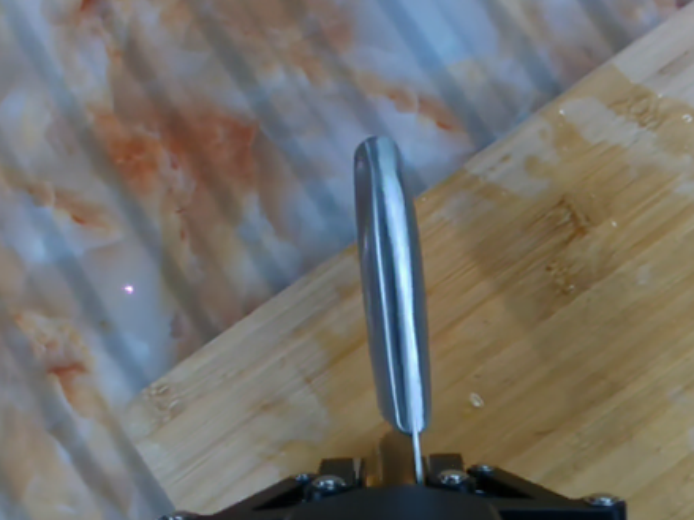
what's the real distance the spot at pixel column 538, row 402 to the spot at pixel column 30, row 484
0.238 metres.

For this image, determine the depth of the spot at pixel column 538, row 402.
0.304 metres.

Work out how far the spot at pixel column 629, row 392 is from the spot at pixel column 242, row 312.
0.179 metres.

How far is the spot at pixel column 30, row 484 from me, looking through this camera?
0.344 metres.

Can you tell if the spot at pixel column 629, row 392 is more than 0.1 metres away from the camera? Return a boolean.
True

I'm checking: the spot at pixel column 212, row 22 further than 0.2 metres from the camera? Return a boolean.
True

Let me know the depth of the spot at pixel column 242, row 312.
0.342 metres.

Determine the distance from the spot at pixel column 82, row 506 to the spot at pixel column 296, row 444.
0.108 metres.

